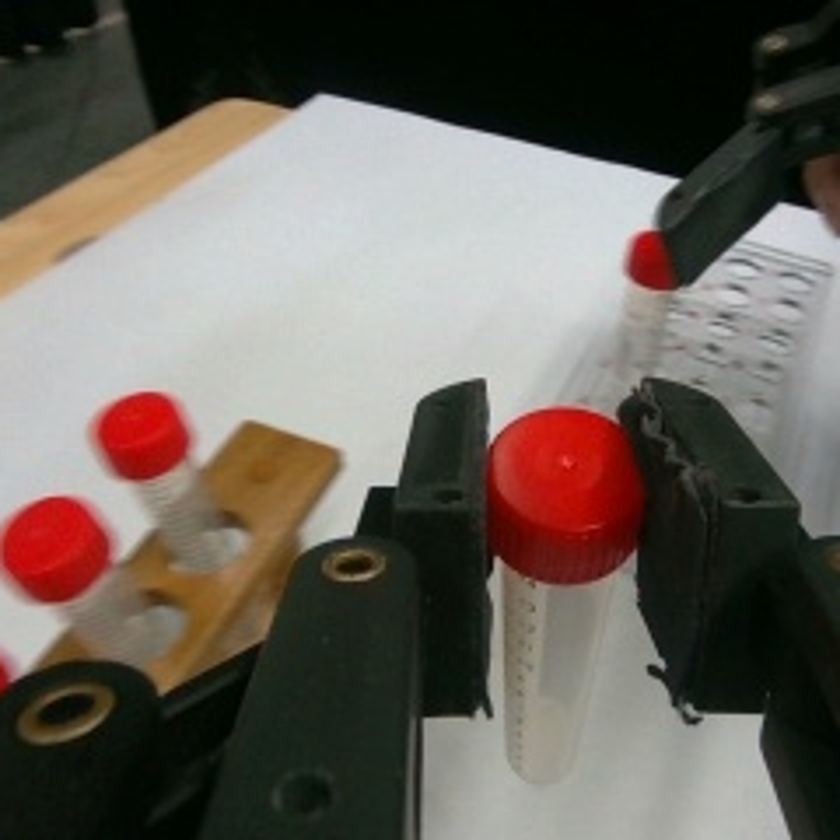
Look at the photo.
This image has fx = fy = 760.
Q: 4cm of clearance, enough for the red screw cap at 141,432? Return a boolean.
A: true
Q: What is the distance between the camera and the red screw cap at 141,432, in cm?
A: ~18cm
